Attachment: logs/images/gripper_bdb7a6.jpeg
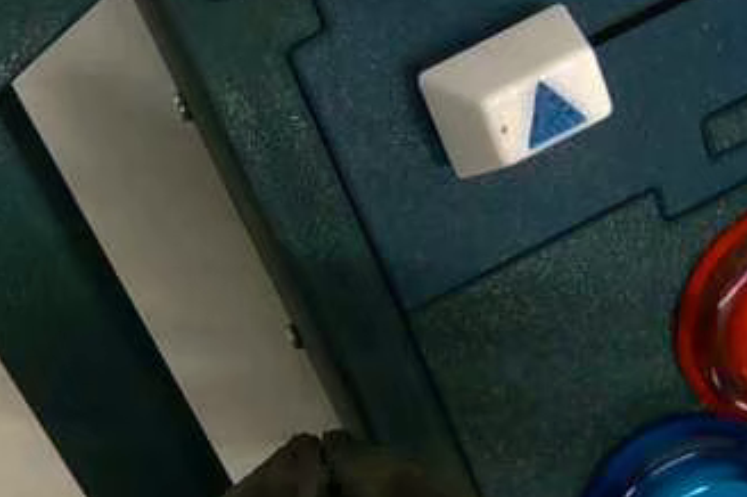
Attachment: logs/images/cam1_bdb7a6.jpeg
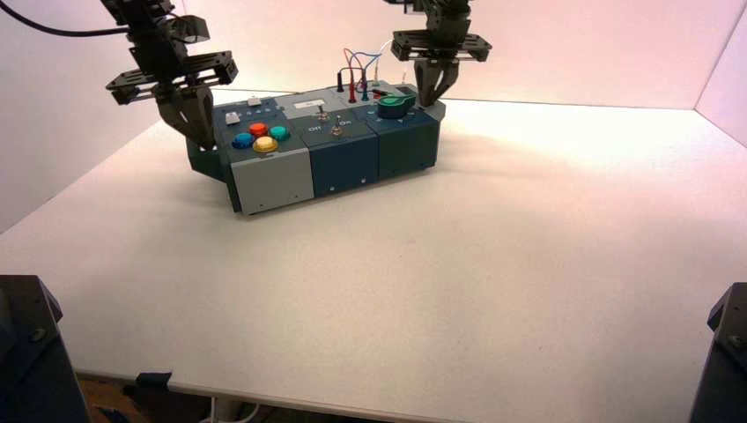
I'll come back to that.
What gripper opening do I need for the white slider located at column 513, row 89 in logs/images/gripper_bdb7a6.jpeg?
0.8 in.
